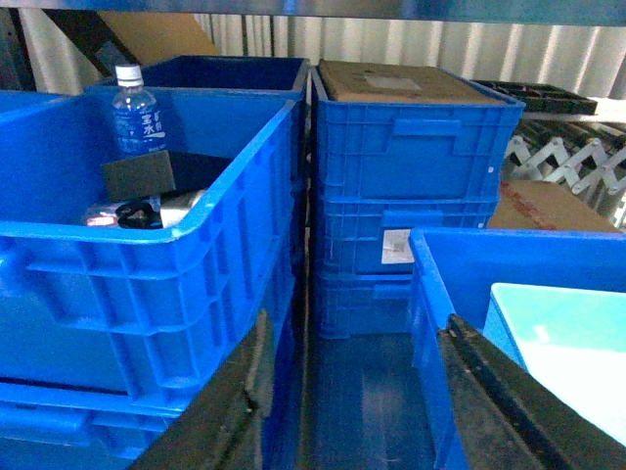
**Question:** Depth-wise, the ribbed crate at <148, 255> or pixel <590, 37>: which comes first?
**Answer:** The ribbed crate at <148, 255> is the nearer one.

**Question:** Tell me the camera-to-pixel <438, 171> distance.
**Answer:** Its depth is about 0.645 m.

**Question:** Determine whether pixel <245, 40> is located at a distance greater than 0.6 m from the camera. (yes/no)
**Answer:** Yes.

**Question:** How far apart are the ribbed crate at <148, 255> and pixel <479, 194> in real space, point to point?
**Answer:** Somewhere around 0.580 m.

